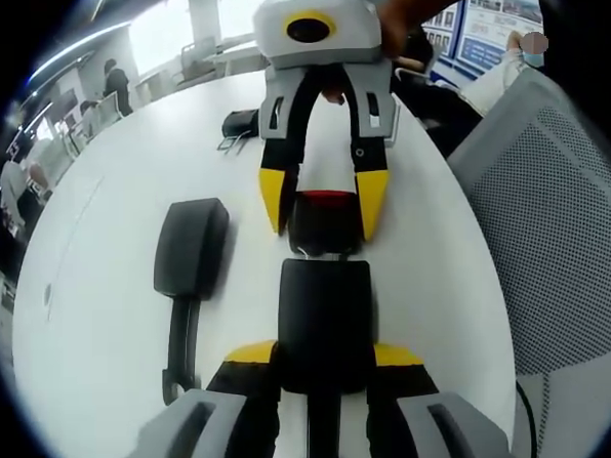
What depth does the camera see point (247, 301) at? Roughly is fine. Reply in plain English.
139 mm or so.
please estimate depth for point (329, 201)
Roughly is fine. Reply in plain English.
Point (329, 201) sits about 156 mm away.
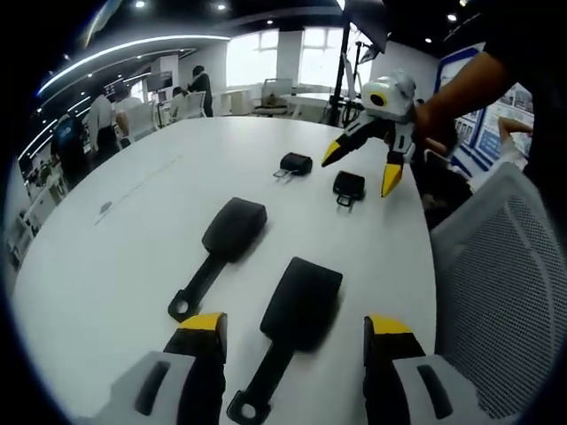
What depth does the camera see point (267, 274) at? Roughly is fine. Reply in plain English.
197 mm or so.
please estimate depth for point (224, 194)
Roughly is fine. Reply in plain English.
Point (224, 194) sits about 298 mm away.
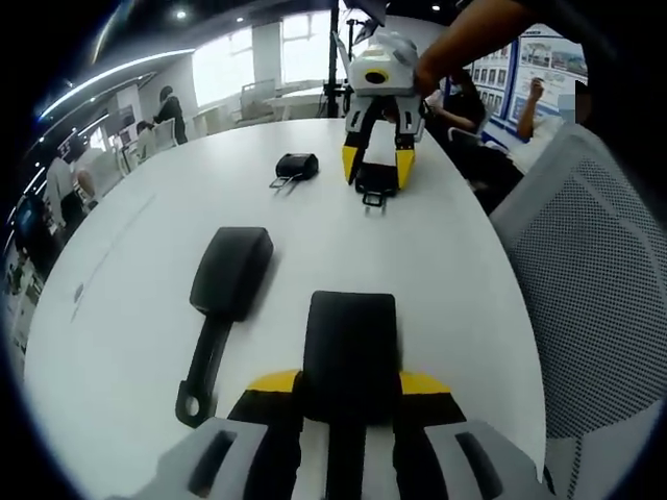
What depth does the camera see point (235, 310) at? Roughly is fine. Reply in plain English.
137 mm or so.
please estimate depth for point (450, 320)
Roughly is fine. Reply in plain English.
Point (450, 320) sits about 149 mm away.
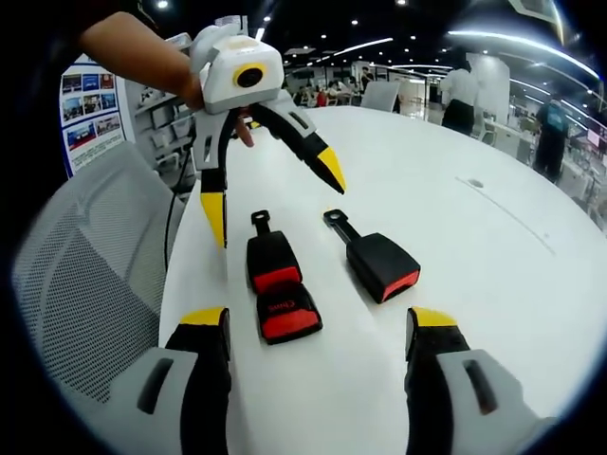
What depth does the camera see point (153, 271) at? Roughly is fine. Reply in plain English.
224 mm or so.
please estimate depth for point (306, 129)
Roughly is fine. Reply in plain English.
Point (306, 129) sits about 183 mm away.
